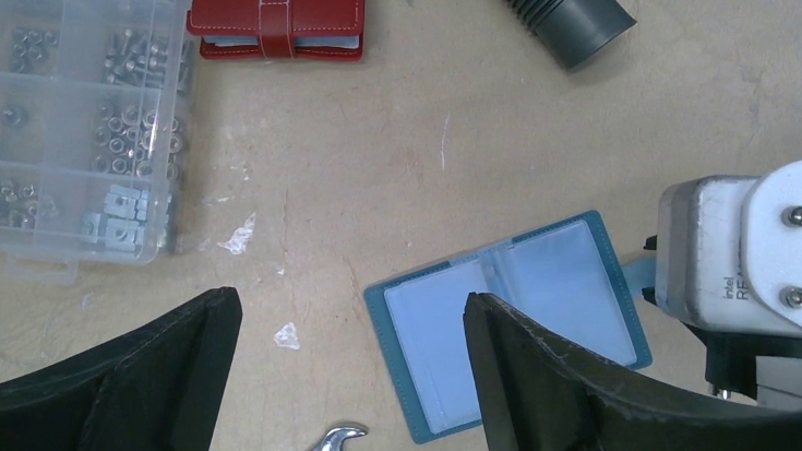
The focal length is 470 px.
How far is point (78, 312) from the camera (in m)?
0.306
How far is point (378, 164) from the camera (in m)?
0.307
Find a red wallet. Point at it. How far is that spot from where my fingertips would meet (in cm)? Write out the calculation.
Where the fingertips would meet: pixel (351, 299), depth ≈ 14.8 cm
Red wallet: pixel (277, 6), depth ≈ 27.5 cm
Ahead = object depth - fingertip depth = 27.5 - 14.8 = 12.7 cm
Right of the fingertips ≈ -5.0 cm
Down from the fingertips ≈ -15.1 cm
Total distance = √(ahead² + right² + down²) = √(12.7² + (-5.0)² + (-15.1)²) = 20.4 cm
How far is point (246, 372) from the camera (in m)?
0.303
